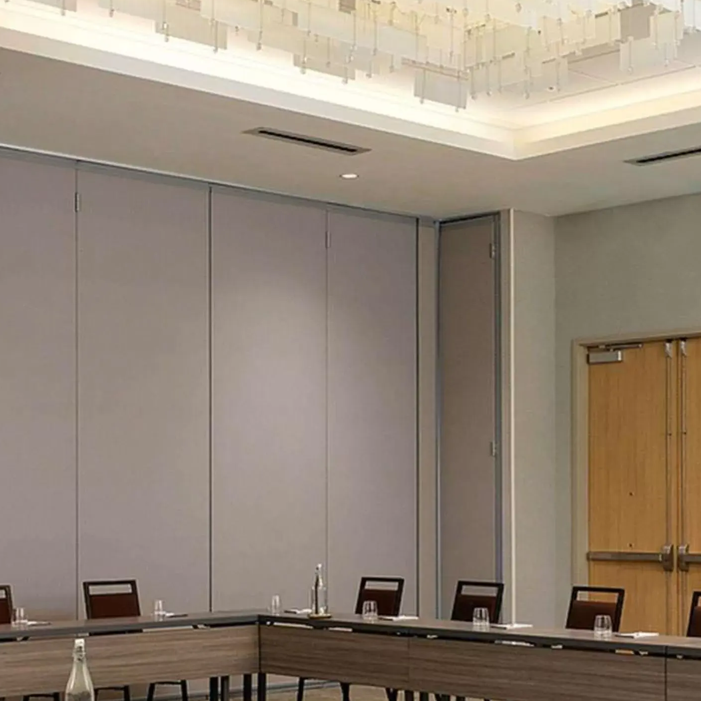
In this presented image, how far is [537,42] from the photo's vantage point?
20.2 feet

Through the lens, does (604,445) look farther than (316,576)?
Yes

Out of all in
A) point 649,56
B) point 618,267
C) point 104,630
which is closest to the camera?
point 649,56

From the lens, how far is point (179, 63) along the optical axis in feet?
27.2

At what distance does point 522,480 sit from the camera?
1134 centimetres

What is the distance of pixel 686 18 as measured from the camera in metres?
5.81

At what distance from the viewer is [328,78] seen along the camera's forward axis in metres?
8.95

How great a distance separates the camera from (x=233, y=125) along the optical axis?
8921 millimetres

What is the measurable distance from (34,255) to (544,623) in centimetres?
464

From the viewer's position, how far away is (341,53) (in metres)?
6.29

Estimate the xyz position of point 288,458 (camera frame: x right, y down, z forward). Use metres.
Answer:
(-0.44, 0.76, 10.86)

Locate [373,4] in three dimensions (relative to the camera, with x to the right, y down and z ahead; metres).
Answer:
(0.09, -1.29, 5.93)

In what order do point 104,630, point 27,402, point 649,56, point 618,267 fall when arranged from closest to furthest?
point 649,56 → point 104,630 → point 27,402 → point 618,267

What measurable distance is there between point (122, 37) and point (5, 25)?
737 millimetres

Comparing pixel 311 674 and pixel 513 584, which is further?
pixel 513 584

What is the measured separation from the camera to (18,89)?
814 cm

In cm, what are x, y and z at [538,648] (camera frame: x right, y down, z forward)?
(88, 139, 714)

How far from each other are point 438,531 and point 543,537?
0.82 metres

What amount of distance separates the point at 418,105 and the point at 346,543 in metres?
3.33

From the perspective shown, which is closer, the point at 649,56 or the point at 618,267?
the point at 649,56

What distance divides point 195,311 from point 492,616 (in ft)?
10.3

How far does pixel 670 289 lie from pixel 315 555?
313 centimetres

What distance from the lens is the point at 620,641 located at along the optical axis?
692cm
